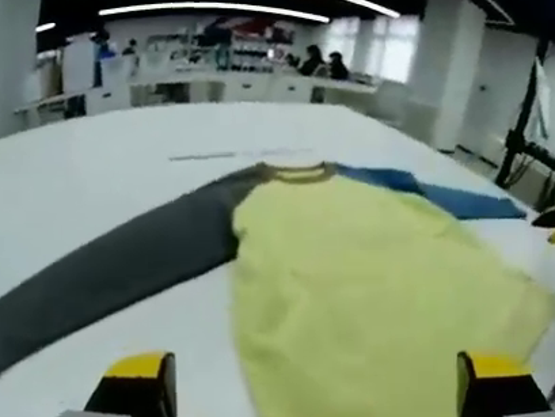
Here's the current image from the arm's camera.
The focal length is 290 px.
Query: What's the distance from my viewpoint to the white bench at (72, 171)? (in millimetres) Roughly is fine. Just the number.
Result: 439
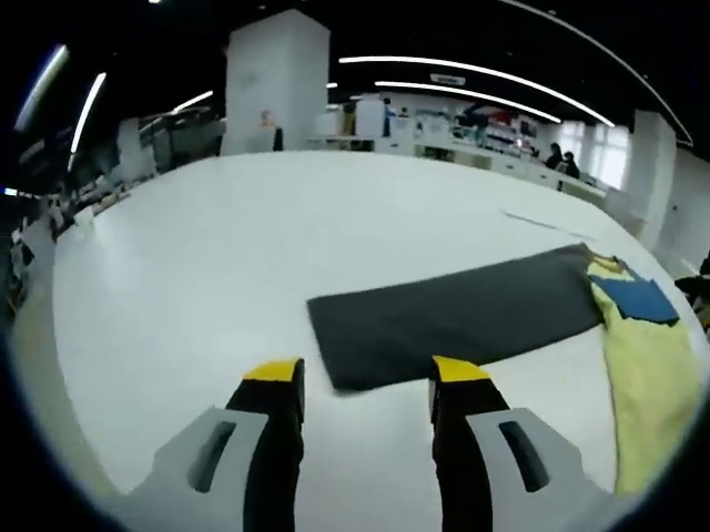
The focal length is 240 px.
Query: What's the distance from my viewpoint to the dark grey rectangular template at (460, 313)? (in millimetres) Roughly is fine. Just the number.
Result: 186
